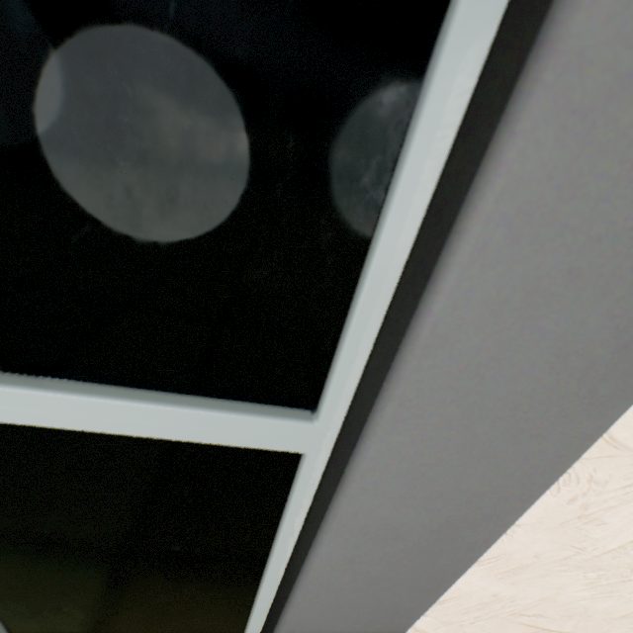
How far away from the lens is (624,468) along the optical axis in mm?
487

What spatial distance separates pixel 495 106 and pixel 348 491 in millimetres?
447

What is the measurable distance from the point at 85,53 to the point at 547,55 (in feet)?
1.15

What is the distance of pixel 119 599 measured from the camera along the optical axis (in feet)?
2.59

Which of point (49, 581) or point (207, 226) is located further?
point (49, 581)

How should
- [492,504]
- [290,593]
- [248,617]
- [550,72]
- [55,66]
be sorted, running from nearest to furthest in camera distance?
[550,72] < [55,66] < [492,504] < [290,593] < [248,617]

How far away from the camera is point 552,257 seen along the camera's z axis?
27 centimetres

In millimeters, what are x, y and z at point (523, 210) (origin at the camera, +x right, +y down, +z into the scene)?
(162, -83, 247)

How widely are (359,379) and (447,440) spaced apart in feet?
0.42

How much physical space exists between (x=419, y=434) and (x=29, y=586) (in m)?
0.98

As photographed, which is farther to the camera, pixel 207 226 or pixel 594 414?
pixel 594 414

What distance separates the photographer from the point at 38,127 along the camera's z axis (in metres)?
0.29

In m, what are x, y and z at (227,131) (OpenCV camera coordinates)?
(-0.08, -0.17, 0.30)

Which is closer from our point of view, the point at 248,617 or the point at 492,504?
the point at 492,504

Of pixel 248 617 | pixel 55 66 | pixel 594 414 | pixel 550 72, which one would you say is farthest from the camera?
pixel 248 617

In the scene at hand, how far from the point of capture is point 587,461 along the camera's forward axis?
1.55ft

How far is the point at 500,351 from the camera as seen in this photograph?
1.04ft

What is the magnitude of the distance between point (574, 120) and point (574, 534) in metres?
0.72

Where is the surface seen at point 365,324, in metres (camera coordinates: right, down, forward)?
(0.06, 0.01, 0.38)

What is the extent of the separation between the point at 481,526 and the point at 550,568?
34 cm

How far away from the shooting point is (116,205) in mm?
326

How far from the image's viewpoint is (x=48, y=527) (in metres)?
0.61

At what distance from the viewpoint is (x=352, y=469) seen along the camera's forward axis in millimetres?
408
